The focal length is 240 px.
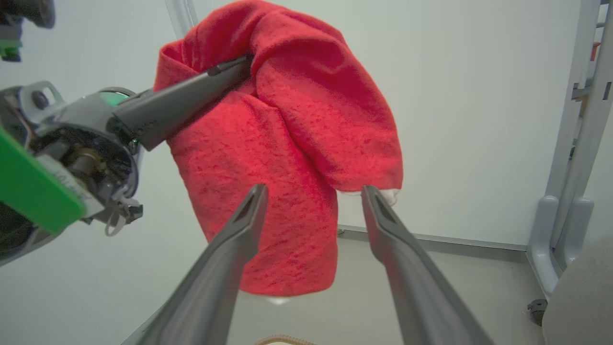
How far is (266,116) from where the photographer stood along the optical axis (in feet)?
0.42

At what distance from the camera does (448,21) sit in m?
0.47

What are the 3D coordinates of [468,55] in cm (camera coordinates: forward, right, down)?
(48.4, 34.1, -24.5)

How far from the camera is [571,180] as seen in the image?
49.2 centimetres

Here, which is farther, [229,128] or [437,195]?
[437,195]

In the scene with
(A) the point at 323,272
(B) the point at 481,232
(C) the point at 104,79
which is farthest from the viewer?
(B) the point at 481,232

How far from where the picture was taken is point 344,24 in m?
0.55

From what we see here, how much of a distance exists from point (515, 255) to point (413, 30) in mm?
670

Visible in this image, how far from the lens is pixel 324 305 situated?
62.5cm

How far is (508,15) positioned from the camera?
0.43m

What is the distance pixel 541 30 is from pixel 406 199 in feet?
1.50

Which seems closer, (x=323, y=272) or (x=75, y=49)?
(x=323, y=272)

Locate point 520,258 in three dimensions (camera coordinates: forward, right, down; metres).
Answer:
(0.635, 0.597, 0.245)

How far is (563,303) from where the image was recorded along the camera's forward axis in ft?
1.09

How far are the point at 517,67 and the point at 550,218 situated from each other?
1.174 ft

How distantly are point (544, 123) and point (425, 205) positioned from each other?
1.029 ft

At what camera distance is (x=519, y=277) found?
1.918ft

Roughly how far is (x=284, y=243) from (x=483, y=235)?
27.88 inches

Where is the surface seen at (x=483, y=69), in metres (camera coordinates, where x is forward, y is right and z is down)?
(0.483, 0.372, -0.216)

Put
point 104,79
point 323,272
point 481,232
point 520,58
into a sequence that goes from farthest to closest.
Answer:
point 481,232
point 104,79
point 520,58
point 323,272

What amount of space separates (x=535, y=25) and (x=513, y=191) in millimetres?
358

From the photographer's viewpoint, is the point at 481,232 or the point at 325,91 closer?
the point at 325,91

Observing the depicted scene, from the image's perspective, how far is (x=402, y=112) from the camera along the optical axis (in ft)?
1.91
